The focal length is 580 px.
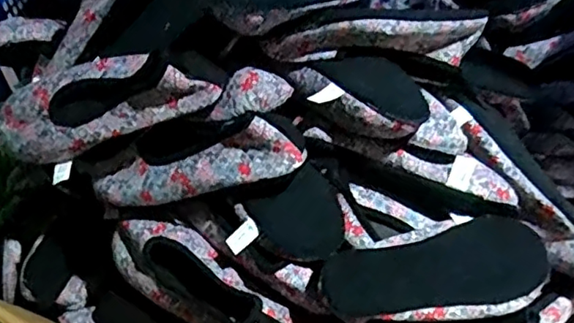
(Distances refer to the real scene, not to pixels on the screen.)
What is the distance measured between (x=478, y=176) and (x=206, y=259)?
0.999 feet

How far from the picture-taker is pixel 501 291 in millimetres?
586

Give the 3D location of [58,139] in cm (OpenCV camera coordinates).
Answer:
(-23.5, -2.3, 59.4)

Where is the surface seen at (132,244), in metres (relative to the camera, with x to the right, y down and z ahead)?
(-0.171, 0.092, 0.641)

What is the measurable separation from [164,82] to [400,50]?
273 millimetres

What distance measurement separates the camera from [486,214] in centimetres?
64.0

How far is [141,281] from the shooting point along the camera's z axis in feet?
2.085

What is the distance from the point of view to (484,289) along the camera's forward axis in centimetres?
58.4

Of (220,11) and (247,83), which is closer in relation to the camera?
(220,11)

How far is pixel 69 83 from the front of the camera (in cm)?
61.0

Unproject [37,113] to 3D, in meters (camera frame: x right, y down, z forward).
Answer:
(-0.264, -0.051, 0.611)

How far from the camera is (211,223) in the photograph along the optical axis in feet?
2.110

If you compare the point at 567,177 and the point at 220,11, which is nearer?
the point at 220,11

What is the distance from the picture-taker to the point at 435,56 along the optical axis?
67.7cm

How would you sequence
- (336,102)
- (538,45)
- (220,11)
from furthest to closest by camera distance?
(538,45)
(336,102)
(220,11)

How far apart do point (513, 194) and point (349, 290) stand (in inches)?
8.82

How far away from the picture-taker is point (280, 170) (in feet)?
1.899

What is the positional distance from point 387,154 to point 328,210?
91 millimetres

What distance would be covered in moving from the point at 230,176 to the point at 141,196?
0.351ft

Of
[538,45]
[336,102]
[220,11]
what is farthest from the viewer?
[538,45]

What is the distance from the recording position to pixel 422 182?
63.7 cm

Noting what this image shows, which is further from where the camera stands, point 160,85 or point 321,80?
point 321,80

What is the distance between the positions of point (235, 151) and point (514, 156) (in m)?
0.331
